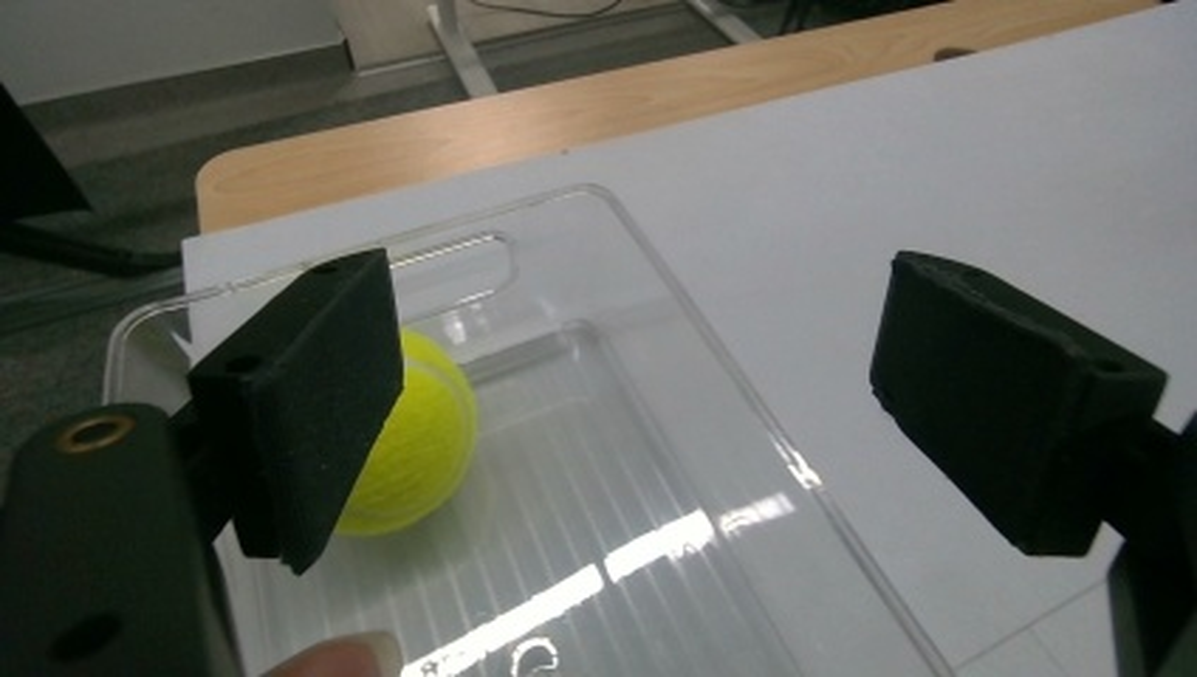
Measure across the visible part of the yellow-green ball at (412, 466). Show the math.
Real size ≈ 5.6 cm
Endpoints: (391, 531), (448, 357)
Apparent size = √((448 − 391)² + (531 − 357)²) = 183 px
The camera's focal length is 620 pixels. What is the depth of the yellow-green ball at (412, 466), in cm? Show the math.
Distance from the camera = focal length × real size ÷ apparent size = 620 × 5.6 ÷ 183 = 19.0 cm
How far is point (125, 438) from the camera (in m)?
0.063
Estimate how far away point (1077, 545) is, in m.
0.076
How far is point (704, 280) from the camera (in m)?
0.295
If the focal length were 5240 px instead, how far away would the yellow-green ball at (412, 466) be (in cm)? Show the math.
Distance from the camera = focal length × real size ÷ apparent size = 5240 × 5.6 ÷ 183 = 160.3 cm
